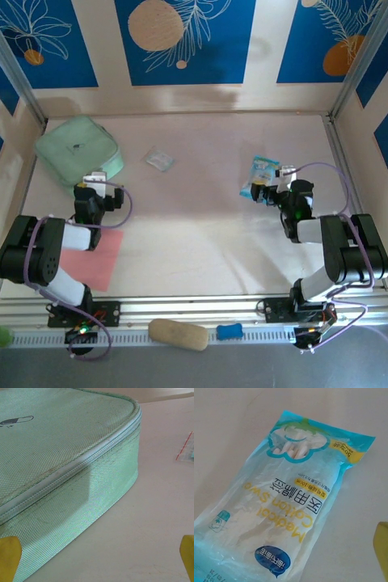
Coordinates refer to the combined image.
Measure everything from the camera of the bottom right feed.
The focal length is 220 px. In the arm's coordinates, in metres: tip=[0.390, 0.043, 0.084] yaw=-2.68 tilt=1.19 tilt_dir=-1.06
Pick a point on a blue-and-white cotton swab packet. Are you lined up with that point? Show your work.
Blue-and-white cotton swab packet: at (281, 510)
Going straight down, the gripper lands at: (278, 568)
Error right in the picture ≈ 0.004 m
Error up in the picture ≈ 0.039 m
Picture right, in the arm's axes = (cos(yaw), sin(yaw)) = (cos(-2.68), sin(-2.68)) = (-0.895, -0.445)
Picture up, in the arm's axes = (-sin(yaw), cos(yaw)) = (0.445, -0.895)
Move = error right × picture right + error up × picture up = 0.004 × (-0.895, -0.445) + 0.039 × (0.445, -0.895) = (0.014, -0.037) m
Target = tip + move = (0.390, 0.043) + (0.014, -0.037) = (0.404, 0.006) m
Distance to move = √(0.014² + (-0.037)²) = 0.040 m
Lined up (within 0.02 m)? 0.040 ≥ 0.02, so no
